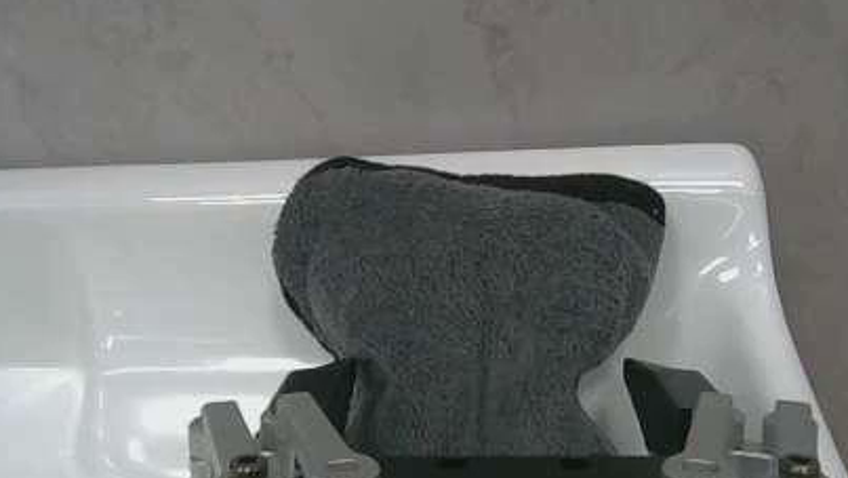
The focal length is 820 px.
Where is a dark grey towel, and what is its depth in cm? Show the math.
Location: (474, 293)
Endpoints: (289, 301), (632, 323)
Size in pixels = √((632 - 289)² + (323 - 301)²) = 344 px
True size ≈ 9.5 cm
Distance from the camera = focal length · true size / size in pixels = 820 · 9.5 / 344 = 22.6 cm
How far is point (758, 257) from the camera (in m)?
0.238
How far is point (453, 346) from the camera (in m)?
0.205
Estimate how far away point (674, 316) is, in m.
0.233
